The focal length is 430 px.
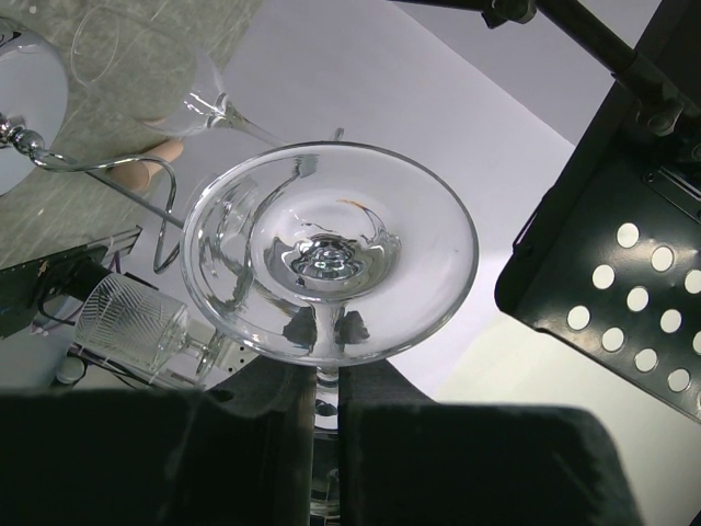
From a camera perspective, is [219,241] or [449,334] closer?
[219,241]

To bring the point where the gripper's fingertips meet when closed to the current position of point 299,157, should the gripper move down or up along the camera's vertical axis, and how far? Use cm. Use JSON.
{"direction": "up", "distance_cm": 4.6}

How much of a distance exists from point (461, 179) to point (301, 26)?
1.634ft

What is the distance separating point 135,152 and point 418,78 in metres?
0.64

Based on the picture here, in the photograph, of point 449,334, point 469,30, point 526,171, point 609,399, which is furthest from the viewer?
point 609,399

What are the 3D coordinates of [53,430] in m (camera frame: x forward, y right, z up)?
(0.032, -0.023, -0.013)

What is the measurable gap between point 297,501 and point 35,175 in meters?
0.49

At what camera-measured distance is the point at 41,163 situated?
1.008 ft

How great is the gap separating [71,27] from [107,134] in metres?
0.19

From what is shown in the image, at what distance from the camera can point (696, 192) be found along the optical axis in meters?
0.38

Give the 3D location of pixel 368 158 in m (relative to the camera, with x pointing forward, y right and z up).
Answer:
(0.113, 0.005, 0.028)

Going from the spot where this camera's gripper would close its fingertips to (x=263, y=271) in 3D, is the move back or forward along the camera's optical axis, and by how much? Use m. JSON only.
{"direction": "back", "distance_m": 0.043}

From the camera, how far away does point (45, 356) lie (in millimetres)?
802

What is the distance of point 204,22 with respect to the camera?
62.3cm

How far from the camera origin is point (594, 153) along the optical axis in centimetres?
37.3

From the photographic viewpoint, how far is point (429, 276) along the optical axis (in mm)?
106

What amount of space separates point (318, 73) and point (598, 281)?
76.6cm

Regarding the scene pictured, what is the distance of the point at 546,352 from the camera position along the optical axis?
3.958ft

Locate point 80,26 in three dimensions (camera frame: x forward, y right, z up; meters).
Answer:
(0.367, -0.233, 0.207)

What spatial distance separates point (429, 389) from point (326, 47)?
0.90 metres

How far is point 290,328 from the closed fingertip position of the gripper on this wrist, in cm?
5.2

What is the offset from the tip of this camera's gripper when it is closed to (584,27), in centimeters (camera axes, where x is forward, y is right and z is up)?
(15.1, 17.3, 18.6)

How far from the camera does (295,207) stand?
114mm

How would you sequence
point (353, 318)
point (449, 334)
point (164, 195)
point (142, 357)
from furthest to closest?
point (449, 334) → point (164, 195) → point (142, 357) → point (353, 318)

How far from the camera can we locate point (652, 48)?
0.38 meters

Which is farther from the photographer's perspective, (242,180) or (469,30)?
(469,30)

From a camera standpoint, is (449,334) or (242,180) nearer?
(242,180)
